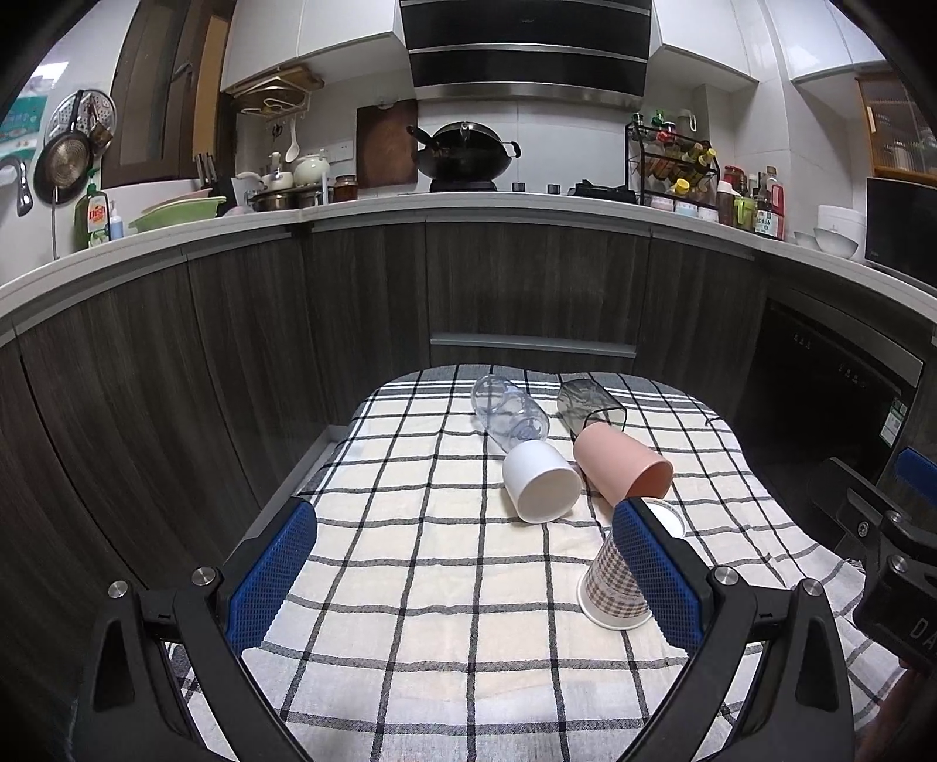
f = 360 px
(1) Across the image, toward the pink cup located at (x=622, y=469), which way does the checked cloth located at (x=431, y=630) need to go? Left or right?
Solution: Right.
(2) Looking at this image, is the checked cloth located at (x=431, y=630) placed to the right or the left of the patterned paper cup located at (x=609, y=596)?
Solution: Left.
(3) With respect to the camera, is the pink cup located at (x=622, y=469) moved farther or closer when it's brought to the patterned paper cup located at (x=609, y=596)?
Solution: Closer.
